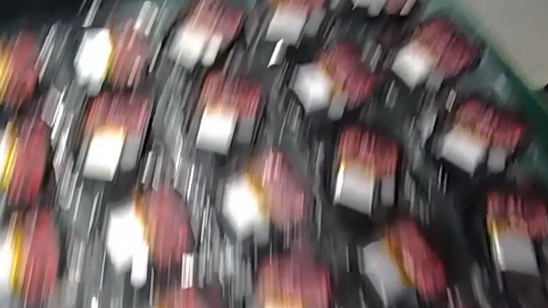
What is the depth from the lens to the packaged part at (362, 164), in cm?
22.6
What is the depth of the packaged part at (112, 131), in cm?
23.5
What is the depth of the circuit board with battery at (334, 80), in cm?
24.1
